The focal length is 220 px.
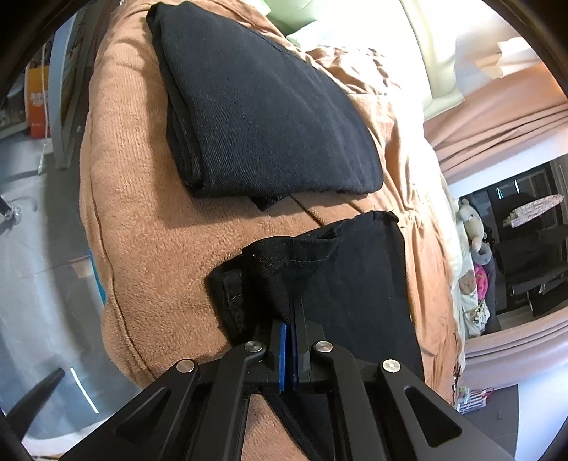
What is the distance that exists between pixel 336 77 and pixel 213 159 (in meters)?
0.424

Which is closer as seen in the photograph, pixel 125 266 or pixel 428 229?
pixel 125 266

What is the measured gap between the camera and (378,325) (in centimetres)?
20.2

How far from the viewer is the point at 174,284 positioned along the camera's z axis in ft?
0.292

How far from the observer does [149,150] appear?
8.9 centimetres

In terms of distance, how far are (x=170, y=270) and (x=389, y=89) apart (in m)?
0.510

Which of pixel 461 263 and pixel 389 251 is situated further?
pixel 461 263

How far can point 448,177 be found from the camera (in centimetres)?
112.3

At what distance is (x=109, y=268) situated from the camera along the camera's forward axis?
7.7 cm

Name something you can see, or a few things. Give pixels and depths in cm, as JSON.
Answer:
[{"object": "black pants", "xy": [355, 283], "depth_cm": 18.8}, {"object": "brown blanket", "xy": [149, 212], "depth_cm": 8.7}, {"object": "folded black garment", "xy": [266, 117], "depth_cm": 11.8}]

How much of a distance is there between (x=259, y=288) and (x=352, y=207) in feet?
0.606

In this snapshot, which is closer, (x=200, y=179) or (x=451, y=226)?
(x=200, y=179)

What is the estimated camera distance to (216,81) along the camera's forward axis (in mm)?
94

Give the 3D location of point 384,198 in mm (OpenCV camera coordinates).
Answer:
(186, -88, 372)

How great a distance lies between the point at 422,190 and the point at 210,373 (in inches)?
35.78

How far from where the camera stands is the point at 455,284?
87.8 centimetres

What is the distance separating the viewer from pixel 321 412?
4.61 inches

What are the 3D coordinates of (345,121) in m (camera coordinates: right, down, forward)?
(0.078, -0.160, 0.242)
